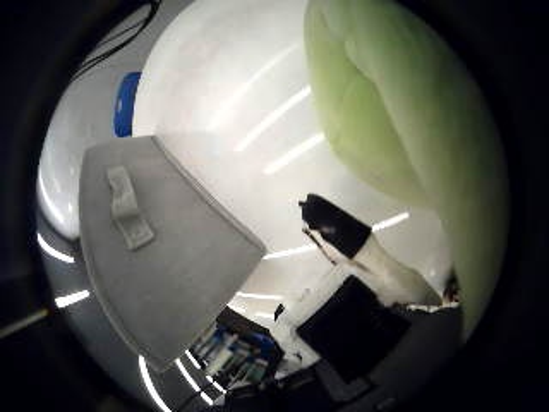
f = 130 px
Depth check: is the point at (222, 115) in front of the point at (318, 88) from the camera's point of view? no
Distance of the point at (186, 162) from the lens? 15.9cm
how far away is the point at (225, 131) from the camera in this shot 11.3cm
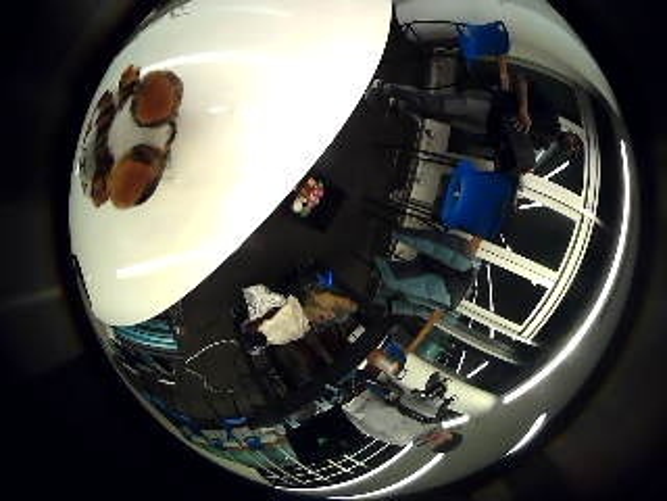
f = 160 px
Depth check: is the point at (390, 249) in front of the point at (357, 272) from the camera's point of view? no
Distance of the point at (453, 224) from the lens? 95.1cm
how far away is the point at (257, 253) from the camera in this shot 88.4cm
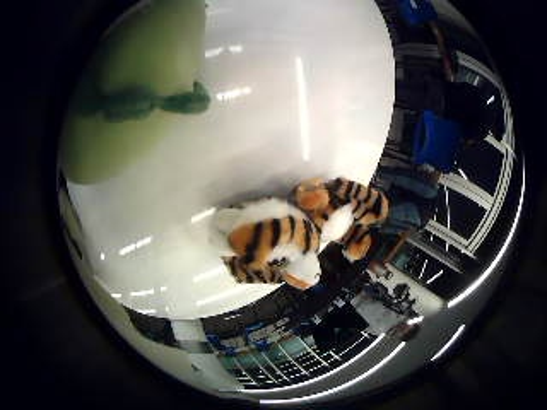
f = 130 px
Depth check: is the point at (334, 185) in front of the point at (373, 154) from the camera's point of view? yes
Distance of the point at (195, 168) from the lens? 8.4cm
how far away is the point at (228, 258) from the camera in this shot 8.0cm
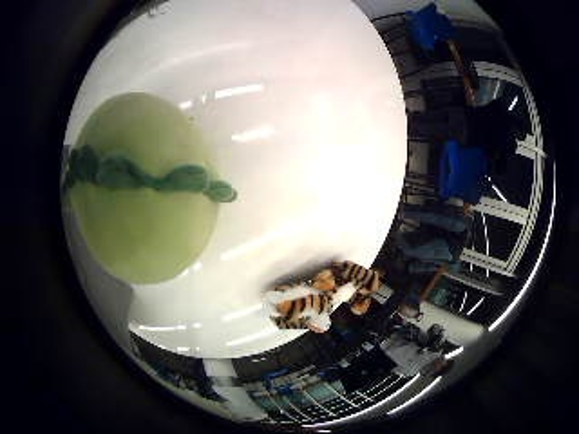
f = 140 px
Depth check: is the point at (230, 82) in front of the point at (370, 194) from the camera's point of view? yes
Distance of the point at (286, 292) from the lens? 14.1cm
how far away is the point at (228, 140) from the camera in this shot 11.4cm
